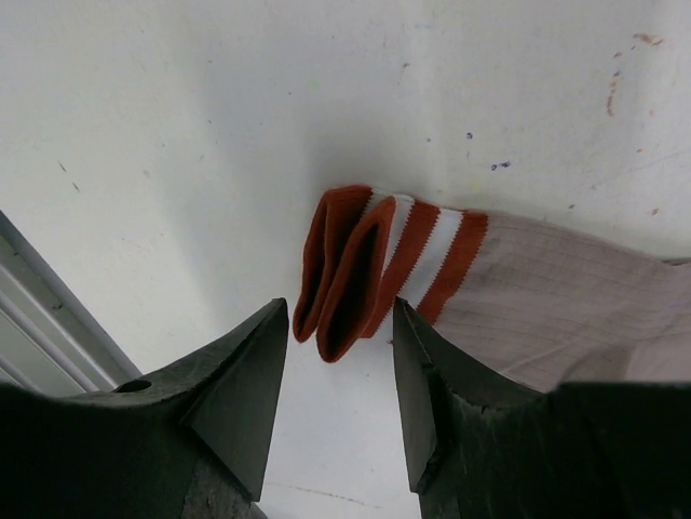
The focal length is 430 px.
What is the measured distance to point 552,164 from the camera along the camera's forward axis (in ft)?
0.472

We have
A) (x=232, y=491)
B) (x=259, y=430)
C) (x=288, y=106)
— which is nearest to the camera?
(x=232, y=491)

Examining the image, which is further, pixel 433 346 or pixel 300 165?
pixel 300 165

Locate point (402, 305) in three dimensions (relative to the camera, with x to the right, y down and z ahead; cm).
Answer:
(1.6, 1.6, 13.8)

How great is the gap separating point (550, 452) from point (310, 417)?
0.705ft

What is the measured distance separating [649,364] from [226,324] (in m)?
0.203

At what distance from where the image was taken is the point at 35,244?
0.543 feet

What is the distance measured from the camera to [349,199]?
0.484 ft

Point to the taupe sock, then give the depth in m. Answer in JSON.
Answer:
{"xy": [561, 314], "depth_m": 0.184}

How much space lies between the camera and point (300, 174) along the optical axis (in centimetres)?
14.7

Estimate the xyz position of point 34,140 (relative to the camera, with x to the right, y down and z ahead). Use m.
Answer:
(-0.106, -0.039, 0.139)

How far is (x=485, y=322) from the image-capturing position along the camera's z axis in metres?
0.186

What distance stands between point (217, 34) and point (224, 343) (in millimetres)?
87

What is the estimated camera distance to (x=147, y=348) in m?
0.201

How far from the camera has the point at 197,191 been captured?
0.151m

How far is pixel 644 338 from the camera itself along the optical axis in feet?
0.637

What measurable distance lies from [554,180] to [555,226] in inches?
0.78

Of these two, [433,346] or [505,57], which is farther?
[505,57]
